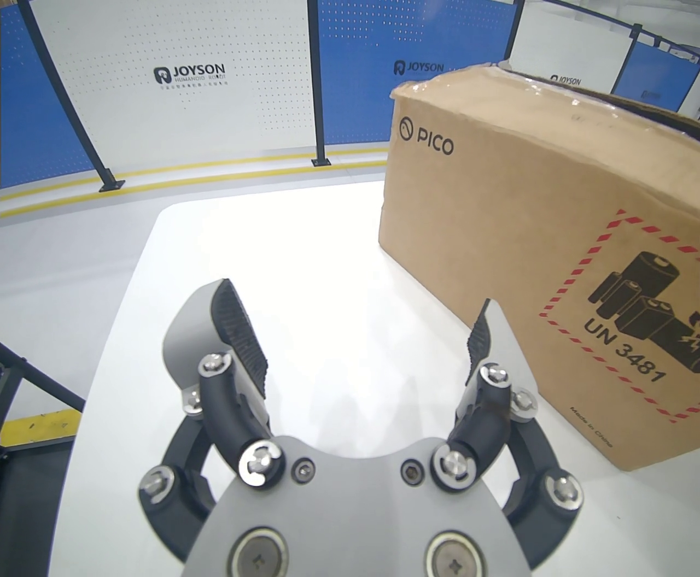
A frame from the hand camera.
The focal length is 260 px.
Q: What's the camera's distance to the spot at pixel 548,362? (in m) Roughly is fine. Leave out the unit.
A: 0.2
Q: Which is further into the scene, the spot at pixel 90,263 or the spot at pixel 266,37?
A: spot at pixel 266,37
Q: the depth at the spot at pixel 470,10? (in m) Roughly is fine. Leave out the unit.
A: 1.6
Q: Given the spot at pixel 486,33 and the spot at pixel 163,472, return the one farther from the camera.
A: spot at pixel 486,33
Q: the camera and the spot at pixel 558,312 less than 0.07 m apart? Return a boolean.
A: false
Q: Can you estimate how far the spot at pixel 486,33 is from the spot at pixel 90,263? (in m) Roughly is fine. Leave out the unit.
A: 2.8
